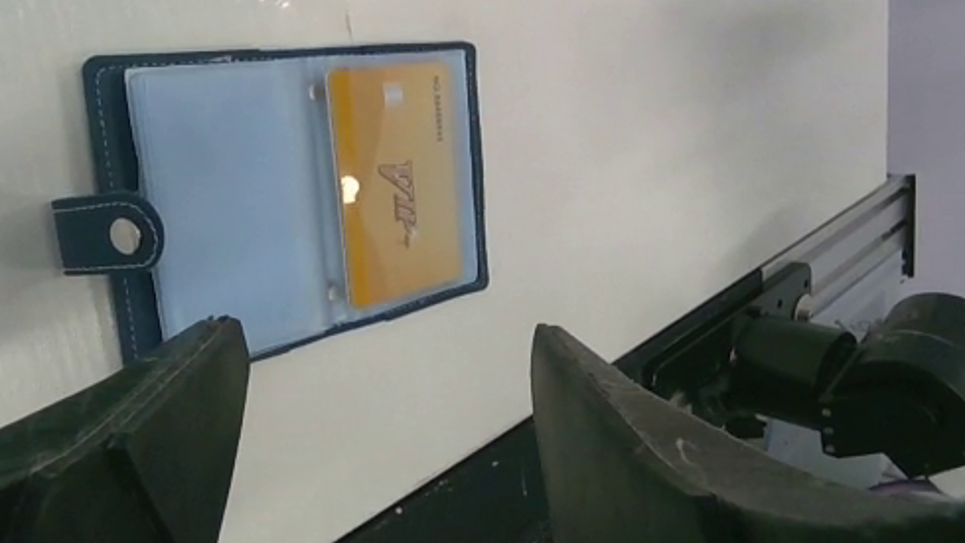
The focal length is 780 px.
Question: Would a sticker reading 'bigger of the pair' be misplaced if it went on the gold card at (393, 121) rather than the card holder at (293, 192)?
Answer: Yes.

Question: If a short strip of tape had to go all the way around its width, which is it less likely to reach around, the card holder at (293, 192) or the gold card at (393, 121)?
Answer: The card holder.

